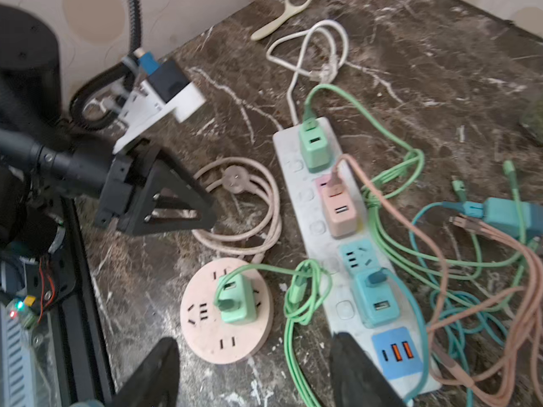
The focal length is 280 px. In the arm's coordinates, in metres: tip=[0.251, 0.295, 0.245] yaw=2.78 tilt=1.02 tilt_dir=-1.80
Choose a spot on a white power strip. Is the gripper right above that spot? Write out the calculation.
White power strip: at (324, 246)
Where the gripper would land: (301, 362)
Offset right in the image ≈ 0.036 m
Offset up in the image ≈ 0.102 m
Image right, in the arm's axes = (cos(yaw), sin(yaw)) = (cos(2.78), sin(2.78)) = (-0.935, 0.354)
Image up, in the arm's axes = (-sin(yaw), cos(yaw)) = (-0.354, -0.935)
Move = offset right × image right + offset up × image up = 0.036 × (-0.935, 0.354) + 0.102 × (-0.354, -0.935) = (-0.070, -0.083) m
Target = tip + move = (0.251, 0.295) + (-0.070, -0.083) = (0.181, 0.212) m
Length of the move = √((-0.070)² + (-0.083)²) = 0.109 m
Lined up (within 0.02 m)? 0.109 ≥ 0.02, so no
